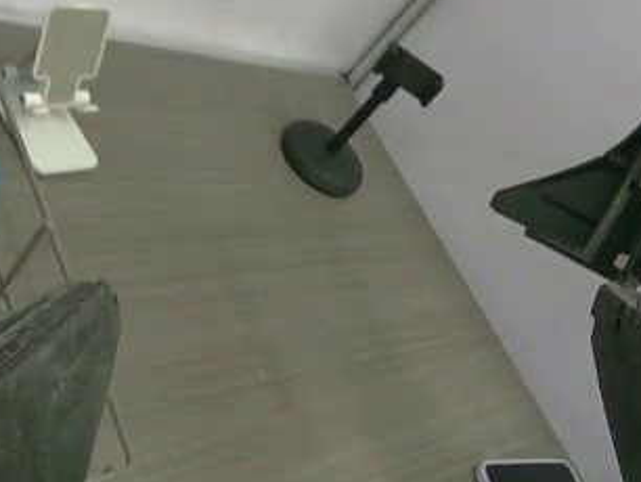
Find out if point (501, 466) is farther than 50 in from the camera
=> nope
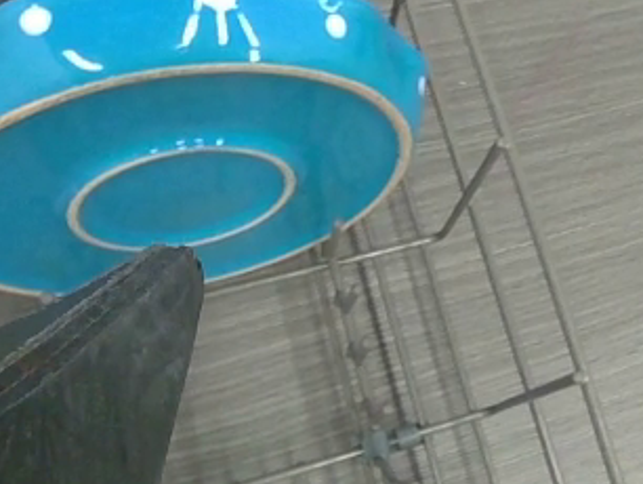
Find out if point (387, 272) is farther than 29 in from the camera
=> nope
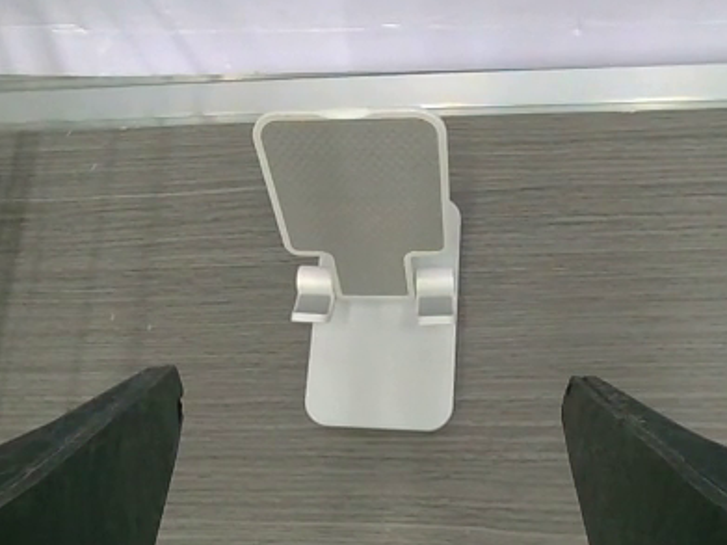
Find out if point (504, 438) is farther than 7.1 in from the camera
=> yep
